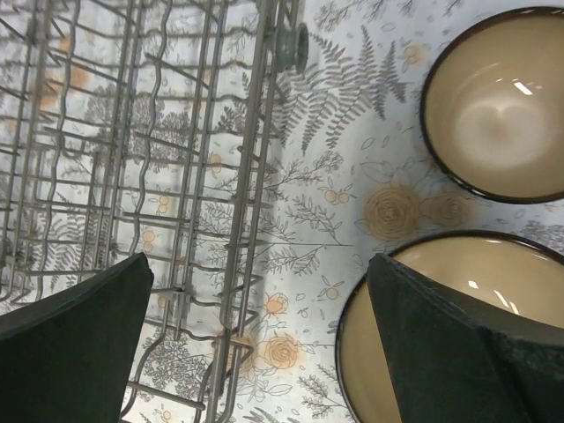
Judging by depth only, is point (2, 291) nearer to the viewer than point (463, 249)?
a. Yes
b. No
b
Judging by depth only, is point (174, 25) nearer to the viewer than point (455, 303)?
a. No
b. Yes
a
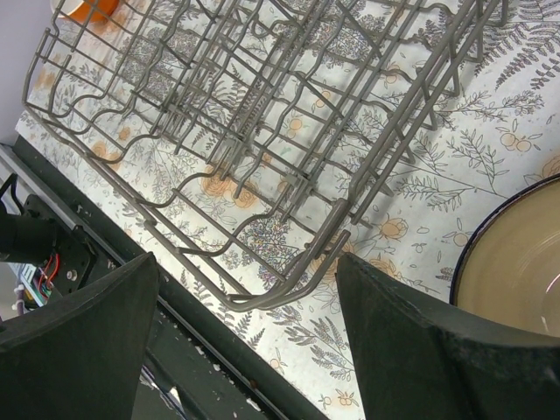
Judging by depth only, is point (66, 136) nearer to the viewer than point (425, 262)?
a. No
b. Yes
a
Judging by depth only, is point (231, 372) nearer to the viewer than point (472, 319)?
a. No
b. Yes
a
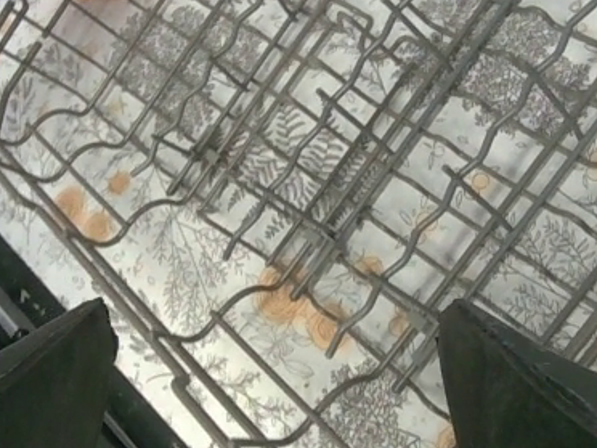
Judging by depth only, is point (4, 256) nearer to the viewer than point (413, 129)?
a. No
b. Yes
a
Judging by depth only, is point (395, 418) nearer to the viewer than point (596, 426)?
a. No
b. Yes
a
